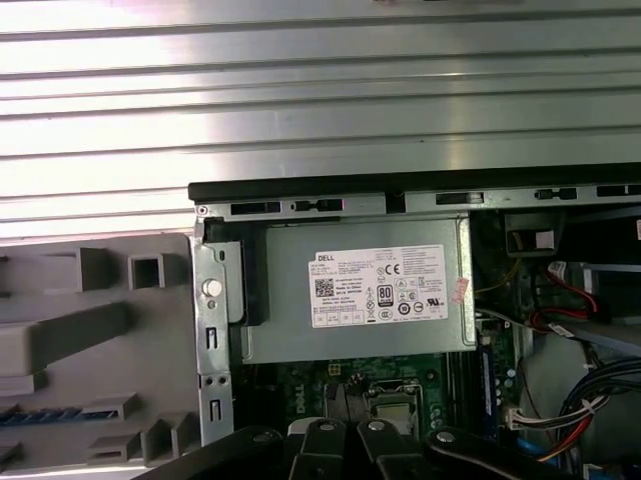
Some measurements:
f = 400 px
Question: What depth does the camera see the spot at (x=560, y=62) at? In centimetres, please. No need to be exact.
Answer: 39 cm

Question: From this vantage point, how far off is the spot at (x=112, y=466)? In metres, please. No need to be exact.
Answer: 0.37 m

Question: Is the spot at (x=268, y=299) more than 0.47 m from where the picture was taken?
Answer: no

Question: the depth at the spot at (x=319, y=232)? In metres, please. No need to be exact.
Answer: 0.22 m

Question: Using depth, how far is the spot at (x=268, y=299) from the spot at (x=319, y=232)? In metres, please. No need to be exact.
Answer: 0.05 m

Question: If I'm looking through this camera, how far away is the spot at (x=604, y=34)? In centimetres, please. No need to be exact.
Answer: 39 cm

